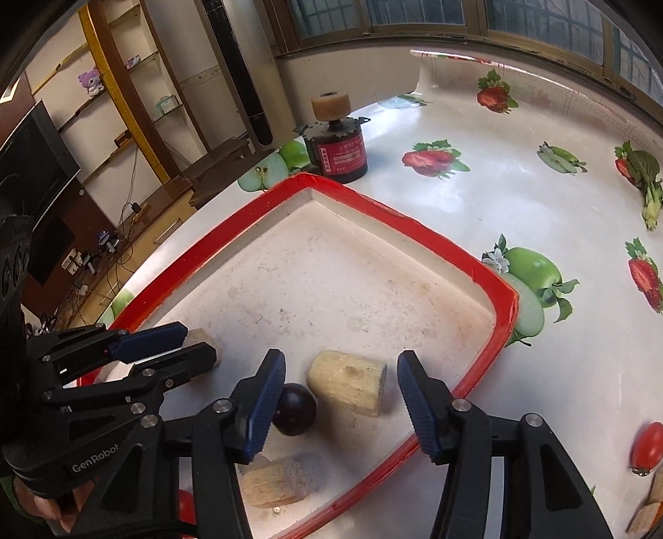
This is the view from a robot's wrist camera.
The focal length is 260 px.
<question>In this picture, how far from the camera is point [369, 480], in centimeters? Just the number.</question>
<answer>8.4</answer>
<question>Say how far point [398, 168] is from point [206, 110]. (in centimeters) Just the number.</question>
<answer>193.1</answer>
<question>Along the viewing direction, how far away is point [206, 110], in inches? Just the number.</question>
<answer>59.5</answer>
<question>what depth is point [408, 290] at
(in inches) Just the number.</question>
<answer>6.2</answer>
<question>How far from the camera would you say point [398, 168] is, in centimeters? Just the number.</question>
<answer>25.2</answer>
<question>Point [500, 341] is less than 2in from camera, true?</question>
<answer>No.</answer>
